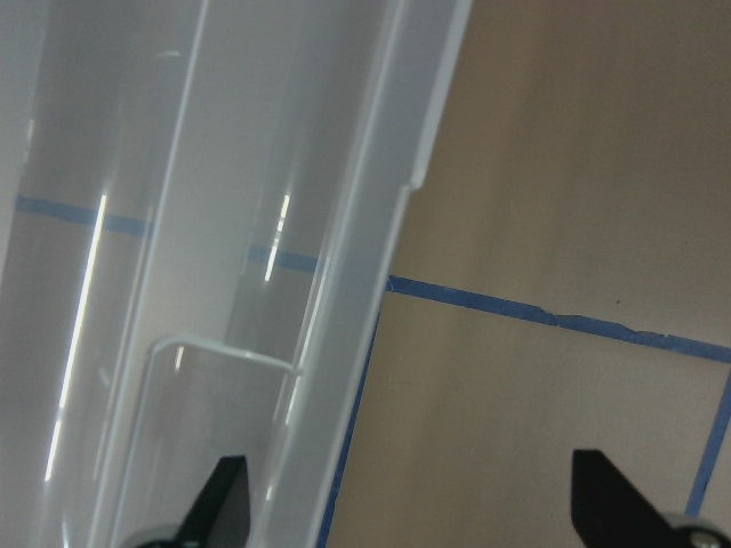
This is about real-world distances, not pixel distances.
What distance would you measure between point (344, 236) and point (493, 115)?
11.5 centimetres

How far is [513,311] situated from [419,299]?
5.9cm

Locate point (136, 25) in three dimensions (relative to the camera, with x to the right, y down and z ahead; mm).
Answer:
(-137, -142, 306)

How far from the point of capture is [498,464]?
345 millimetres

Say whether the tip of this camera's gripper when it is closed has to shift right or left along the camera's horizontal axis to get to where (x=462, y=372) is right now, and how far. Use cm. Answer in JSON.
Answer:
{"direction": "right", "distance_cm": 4.6}

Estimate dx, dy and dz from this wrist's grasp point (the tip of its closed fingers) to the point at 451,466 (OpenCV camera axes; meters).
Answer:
(0.041, 0.068, 0.185)

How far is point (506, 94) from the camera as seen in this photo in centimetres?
31.3

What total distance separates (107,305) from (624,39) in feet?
1.151

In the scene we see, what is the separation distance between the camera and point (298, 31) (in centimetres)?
30.8

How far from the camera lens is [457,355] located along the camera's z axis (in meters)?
0.335

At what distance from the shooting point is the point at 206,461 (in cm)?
34.2

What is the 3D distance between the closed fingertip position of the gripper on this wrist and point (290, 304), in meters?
0.185

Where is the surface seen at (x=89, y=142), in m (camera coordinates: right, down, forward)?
(-0.169, -0.077, 0.315)

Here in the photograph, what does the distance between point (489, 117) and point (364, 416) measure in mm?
201

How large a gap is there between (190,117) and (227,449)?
20.9cm

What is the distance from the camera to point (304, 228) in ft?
1.060

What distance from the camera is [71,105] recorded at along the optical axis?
312mm

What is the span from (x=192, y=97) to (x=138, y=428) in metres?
0.210

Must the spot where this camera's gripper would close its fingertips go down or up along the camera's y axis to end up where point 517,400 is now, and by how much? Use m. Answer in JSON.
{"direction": "down", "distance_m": 0.023}

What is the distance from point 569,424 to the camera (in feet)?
1.120

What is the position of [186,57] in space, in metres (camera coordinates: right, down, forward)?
(-0.109, -0.125, 0.309)

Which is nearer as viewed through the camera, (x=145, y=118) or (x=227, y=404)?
(x=145, y=118)

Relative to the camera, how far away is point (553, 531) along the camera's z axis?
35.1 cm
